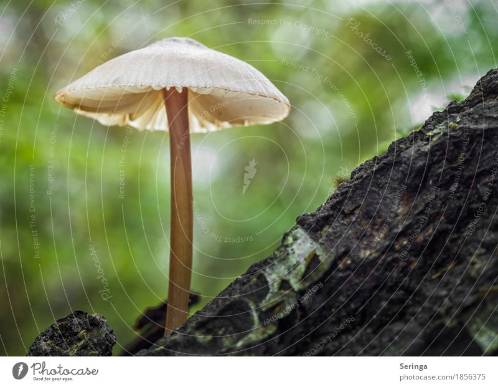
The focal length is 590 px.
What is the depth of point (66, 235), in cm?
19.1
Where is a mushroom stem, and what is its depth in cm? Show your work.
Pixel: (180, 209)
Edges: (178, 326), (180, 93)
Size in the image = √((180 − 178)² + (326 − 93)²) = 233 px
Real size ≈ 4.9 cm
Depth = focal length × real size / size in the image = 590 × 4.9 / 233 = 12.4 cm
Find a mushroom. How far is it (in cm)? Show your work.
Pixel: (187, 112)
Edges: (172, 37), (184, 321)
Size in the image = √((184 − 172)² + (321 − 37)²) = 284 px
Real size ≈ 6.0 cm
Depth = focal length × real size / size in the image = 590 × 6.0 / 284 = 12.5 cm
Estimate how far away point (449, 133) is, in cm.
9.7
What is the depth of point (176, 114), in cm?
12.7
